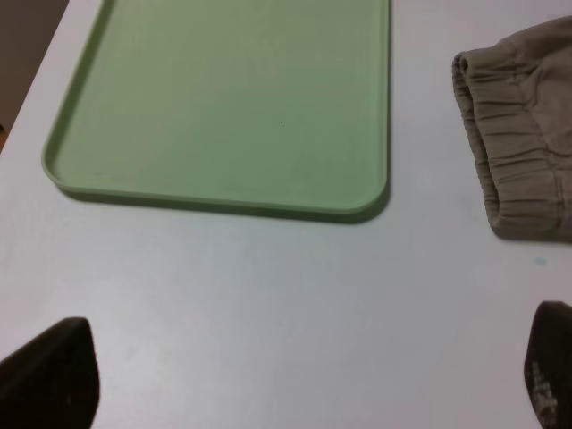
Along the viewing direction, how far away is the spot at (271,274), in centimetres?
About 37.2 centimetres from the camera.
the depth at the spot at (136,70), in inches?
It's 18.5 inches away.
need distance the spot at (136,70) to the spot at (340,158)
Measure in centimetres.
Around 19.5 centimetres.
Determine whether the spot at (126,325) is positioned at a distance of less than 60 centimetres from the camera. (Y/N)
Y
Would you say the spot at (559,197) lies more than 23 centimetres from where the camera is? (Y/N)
Y
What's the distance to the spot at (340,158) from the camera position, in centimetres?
41.8 centimetres, roughly.
